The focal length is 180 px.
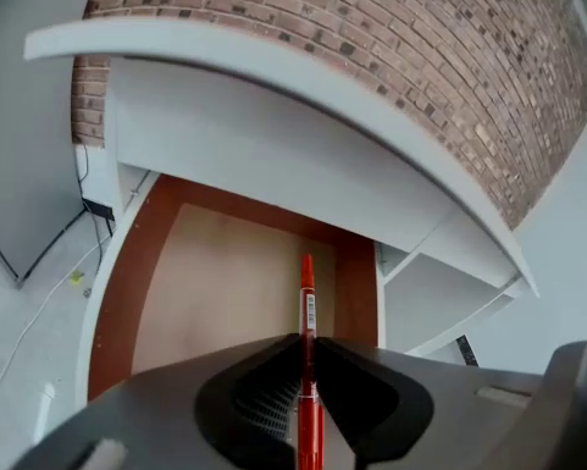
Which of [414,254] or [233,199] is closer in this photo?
[414,254]

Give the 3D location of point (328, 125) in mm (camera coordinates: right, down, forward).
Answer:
(21, -69, 106)

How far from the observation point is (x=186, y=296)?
219mm

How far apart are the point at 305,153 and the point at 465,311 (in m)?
0.707

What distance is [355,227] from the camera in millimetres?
170

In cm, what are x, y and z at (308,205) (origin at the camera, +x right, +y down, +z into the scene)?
(1.2, -2.4, 15.1)

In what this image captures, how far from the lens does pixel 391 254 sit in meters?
0.224

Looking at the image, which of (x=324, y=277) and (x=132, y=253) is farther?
(x=324, y=277)

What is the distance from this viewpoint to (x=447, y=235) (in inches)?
7.11

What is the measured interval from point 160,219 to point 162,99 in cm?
15.4

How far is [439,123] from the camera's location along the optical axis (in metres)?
0.567

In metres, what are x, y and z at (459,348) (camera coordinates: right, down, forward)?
(1.382, 0.935, 1.035)

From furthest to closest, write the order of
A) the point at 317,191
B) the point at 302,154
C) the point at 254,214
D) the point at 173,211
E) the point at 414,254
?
the point at 254,214
the point at 173,211
the point at 414,254
the point at 317,191
the point at 302,154

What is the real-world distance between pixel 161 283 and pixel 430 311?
0.795 meters

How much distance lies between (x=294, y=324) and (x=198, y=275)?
0.155 meters

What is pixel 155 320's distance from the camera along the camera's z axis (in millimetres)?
190

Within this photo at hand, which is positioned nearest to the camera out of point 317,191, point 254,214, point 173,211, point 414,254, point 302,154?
point 302,154

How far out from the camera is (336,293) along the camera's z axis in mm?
297

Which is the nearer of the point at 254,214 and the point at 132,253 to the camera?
the point at 132,253

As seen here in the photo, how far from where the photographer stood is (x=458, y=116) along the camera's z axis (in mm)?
535

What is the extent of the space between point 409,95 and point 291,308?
80.0 cm

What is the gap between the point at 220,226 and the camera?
0.908 feet

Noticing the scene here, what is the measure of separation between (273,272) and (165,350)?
18.4 centimetres
